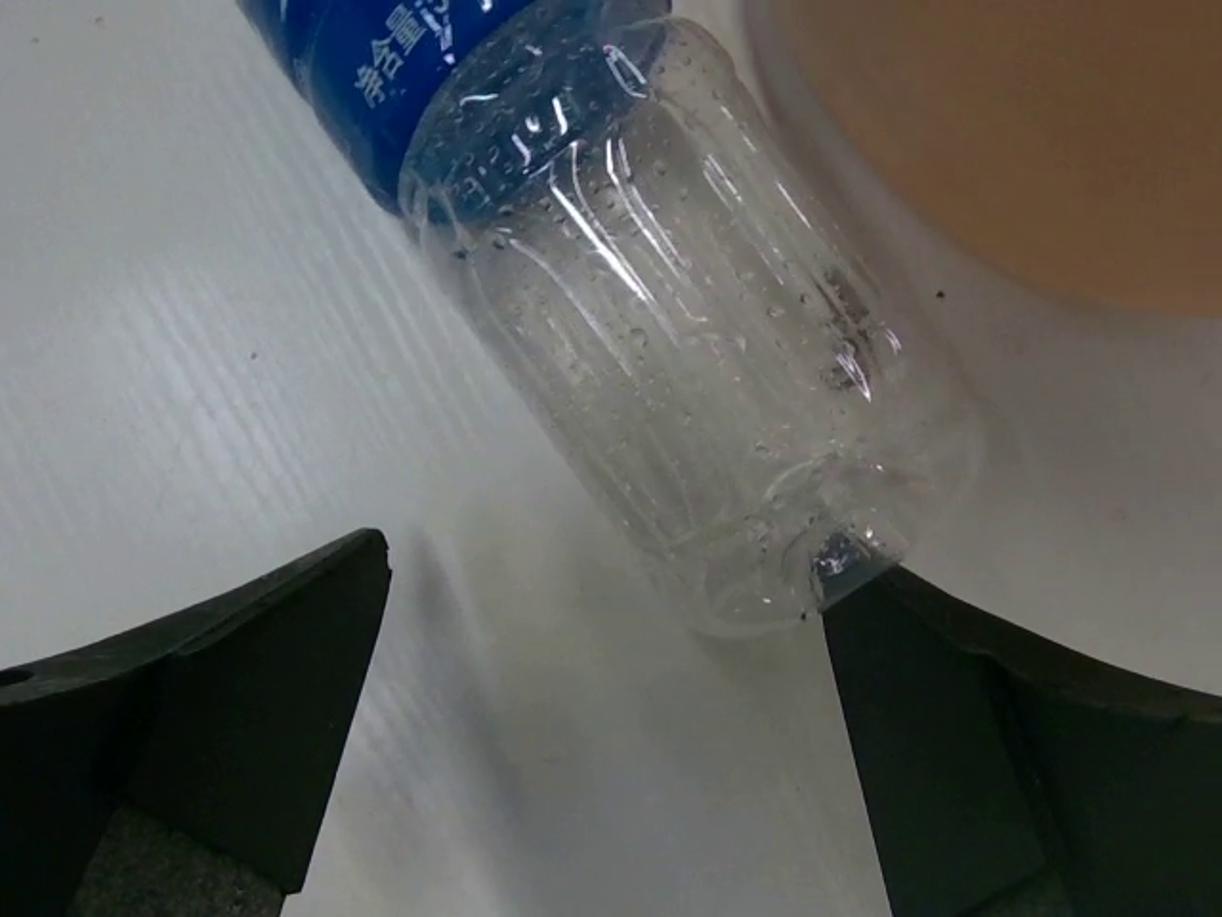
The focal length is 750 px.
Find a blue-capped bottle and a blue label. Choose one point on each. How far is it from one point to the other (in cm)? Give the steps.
Blue-capped bottle: at (739, 386), depth ≈ 16.4 cm
Blue label: at (371, 62), depth ≈ 11.4 cm
Gap across the image ≈ 7.8 cm
Depth gap = 16.4 − 11.4 = 5.0 cm
Total distance = √(gap across the image² + depth gap²) = √(7.8² + 5.0²) = 9.3 cm
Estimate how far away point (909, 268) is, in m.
0.171
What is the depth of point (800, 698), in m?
0.179
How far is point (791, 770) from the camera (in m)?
0.181
